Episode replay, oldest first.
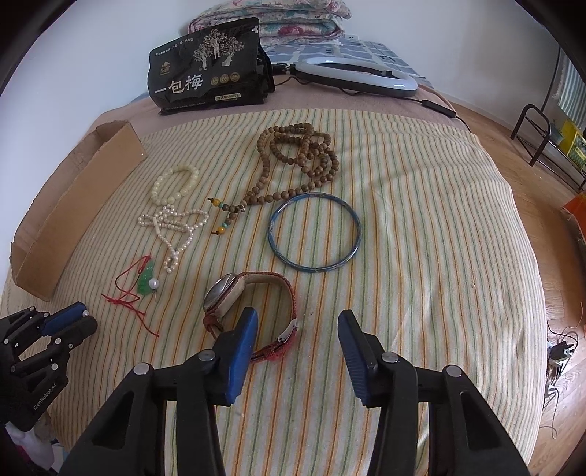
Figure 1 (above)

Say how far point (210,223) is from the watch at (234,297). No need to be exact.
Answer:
74 millimeters
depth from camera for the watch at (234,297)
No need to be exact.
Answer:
139 millimeters
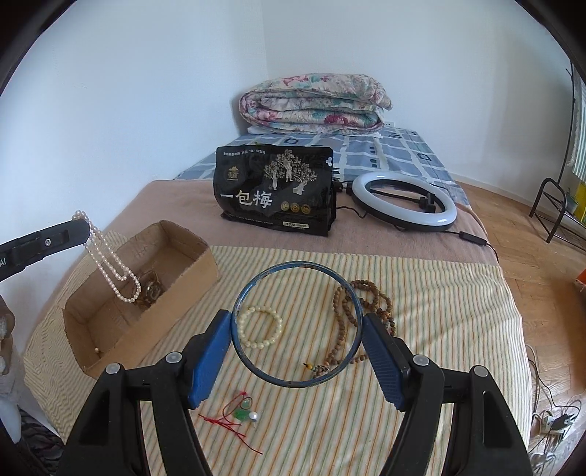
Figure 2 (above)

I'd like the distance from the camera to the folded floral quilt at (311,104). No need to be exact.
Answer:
906 millimeters
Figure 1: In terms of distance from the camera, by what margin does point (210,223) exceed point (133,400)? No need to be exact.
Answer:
132 millimeters
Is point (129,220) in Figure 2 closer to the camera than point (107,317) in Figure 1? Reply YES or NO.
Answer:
NO
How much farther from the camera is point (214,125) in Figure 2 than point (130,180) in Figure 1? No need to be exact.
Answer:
660 millimeters
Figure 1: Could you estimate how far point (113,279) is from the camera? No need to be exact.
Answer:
158 millimeters
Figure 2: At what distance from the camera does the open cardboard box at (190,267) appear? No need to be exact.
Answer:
265 millimeters
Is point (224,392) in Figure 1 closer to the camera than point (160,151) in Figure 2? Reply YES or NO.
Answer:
YES
